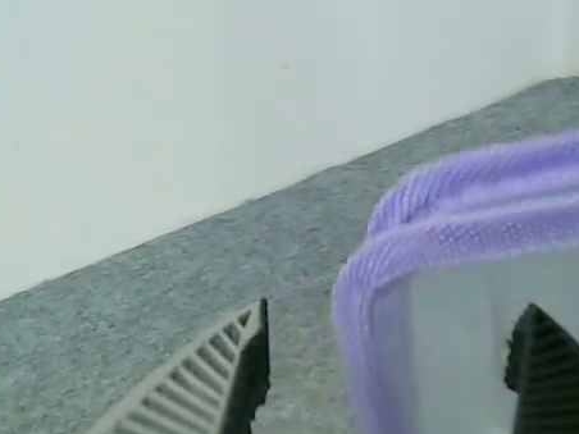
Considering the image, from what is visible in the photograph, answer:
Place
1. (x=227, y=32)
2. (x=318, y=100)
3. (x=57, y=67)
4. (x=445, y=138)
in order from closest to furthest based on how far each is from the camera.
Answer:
(x=57, y=67) < (x=227, y=32) < (x=318, y=100) < (x=445, y=138)

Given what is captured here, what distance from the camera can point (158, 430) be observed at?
9.3 cm

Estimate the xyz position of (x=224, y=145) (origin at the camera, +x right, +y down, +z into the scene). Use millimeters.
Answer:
(-67, -74, 601)

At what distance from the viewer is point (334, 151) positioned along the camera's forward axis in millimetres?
680

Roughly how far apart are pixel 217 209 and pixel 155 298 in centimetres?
14.5

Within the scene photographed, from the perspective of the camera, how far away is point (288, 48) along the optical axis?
1.959 feet

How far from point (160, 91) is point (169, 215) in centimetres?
12.7

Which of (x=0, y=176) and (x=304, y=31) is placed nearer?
(x=0, y=176)

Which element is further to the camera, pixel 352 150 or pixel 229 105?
pixel 352 150

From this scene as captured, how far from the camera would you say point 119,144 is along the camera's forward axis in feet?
1.783

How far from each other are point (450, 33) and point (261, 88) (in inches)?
10.38

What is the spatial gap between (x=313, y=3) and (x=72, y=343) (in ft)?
1.292

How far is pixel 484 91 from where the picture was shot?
775 mm

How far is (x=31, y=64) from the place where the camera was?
48.1cm

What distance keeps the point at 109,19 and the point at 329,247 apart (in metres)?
0.275

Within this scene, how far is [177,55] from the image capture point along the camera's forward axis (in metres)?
0.540

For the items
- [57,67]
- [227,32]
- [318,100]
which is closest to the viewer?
[57,67]

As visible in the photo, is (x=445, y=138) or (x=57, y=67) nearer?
(x=57, y=67)

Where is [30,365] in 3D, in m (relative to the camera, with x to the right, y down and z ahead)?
(-0.199, 0.115, 0.455)

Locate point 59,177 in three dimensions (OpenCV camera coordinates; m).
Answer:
(-0.205, -0.035, 0.527)

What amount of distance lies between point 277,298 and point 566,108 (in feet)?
1.625

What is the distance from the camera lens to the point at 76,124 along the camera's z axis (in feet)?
1.695

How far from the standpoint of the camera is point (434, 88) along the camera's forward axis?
0.724 m
